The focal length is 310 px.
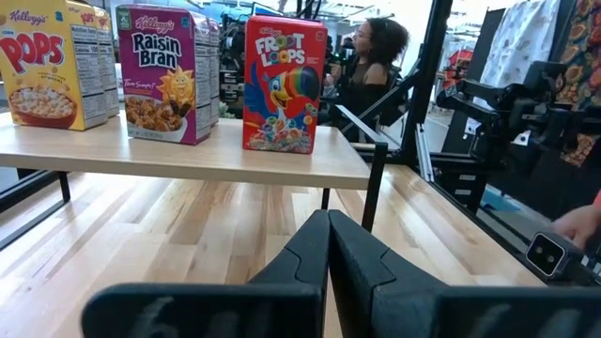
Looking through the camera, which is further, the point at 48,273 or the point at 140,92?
the point at 48,273

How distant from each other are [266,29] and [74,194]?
43.5 centimetres

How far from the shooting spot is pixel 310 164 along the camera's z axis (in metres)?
0.295

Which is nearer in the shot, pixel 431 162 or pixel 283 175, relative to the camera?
pixel 283 175

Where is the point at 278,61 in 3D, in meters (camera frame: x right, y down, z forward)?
(-0.022, -0.102, 0.280)

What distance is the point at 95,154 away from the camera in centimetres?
25.8

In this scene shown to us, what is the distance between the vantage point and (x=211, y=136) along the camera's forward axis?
13.84 inches

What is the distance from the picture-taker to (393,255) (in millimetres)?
70

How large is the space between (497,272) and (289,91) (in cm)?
36.8

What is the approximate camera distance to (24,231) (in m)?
0.389

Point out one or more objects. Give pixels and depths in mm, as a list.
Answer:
- yellow box (47, 65): 291 mm
- magenta box (165, 76): 274 mm
- red box (281, 84): 288 mm

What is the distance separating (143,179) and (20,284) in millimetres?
279

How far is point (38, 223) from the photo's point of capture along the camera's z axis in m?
0.408

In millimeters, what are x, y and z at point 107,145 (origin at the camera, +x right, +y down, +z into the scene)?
(-184, -25, 284)

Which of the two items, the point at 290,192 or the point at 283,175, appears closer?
the point at 283,175

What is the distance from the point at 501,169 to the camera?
83.2cm

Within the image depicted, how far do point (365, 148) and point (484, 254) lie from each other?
1.441 feet

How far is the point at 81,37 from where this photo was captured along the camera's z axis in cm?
29.4
